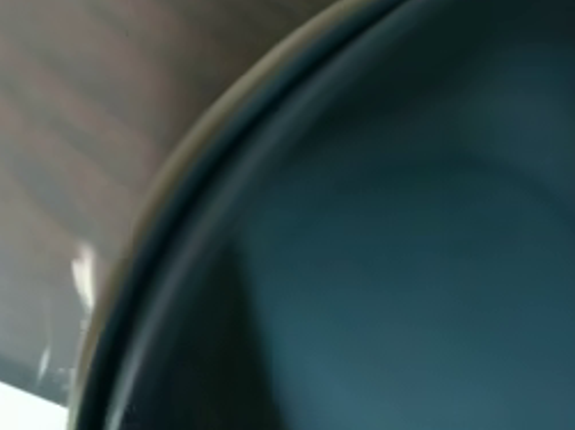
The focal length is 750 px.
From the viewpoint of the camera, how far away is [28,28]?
16.7cm

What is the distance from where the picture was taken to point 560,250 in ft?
0.427

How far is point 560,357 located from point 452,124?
0.147 feet

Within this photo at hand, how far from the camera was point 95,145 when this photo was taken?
6.94 inches

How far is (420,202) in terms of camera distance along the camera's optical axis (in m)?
0.119

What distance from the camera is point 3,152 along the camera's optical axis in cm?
17.0

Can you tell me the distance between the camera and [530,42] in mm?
118

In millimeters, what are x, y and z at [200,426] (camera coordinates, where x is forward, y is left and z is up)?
(105, 12, -30)

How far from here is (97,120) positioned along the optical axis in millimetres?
175

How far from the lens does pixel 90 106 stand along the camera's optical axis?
0.572 feet

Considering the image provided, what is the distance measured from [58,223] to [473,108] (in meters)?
0.102

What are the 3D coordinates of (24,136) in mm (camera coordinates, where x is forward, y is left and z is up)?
(170, 63, 19)

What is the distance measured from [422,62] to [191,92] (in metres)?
0.080

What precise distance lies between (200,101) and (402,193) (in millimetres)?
79

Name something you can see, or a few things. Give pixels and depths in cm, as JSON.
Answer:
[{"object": "bowl", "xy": [500, 277], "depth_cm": 12.7}]
